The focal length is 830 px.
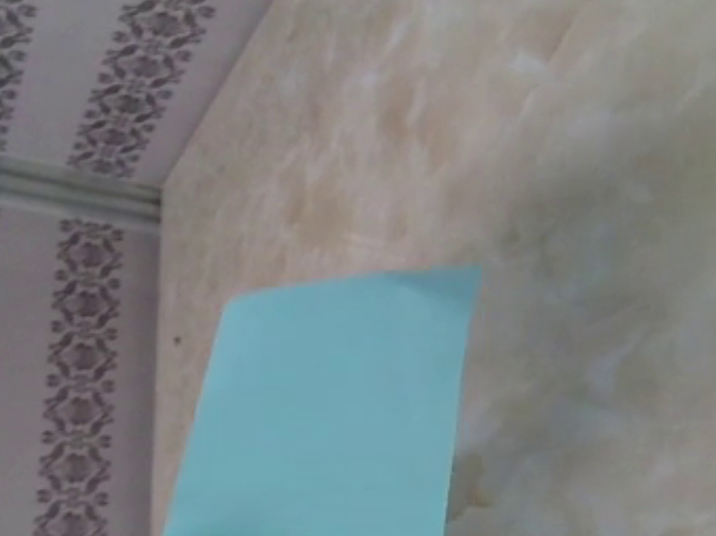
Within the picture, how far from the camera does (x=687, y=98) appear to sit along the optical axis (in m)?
0.284

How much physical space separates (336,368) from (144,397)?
2.187 feet

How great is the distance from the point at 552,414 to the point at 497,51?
0.170 meters

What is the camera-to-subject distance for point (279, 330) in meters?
0.244

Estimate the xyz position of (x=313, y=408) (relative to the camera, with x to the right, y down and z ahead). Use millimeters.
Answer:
(-12, 39, 226)

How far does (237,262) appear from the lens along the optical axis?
637mm

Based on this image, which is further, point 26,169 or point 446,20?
point 26,169

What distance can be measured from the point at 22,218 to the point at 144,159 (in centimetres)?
15.1

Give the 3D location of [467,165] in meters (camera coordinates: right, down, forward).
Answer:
(0.050, -0.046, 0.389)

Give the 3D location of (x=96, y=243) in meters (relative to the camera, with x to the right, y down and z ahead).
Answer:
(-0.283, -0.025, 0.897)

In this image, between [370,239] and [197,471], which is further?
[370,239]

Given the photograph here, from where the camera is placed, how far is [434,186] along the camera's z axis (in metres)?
0.411

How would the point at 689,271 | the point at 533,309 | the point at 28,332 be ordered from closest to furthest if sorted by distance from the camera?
the point at 689,271
the point at 533,309
the point at 28,332

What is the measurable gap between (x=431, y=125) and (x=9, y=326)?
0.572 metres

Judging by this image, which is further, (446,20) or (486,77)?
(446,20)

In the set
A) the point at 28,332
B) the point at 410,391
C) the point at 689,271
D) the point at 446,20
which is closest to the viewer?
the point at 410,391

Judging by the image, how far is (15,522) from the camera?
0.753 meters

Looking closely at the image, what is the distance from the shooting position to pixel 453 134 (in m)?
0.405

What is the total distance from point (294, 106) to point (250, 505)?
0.411 meters

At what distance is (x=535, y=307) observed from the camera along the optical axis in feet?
1.077

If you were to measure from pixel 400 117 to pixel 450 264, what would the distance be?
107 millimetres

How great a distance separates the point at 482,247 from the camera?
1.203ft

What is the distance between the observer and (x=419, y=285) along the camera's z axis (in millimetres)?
232
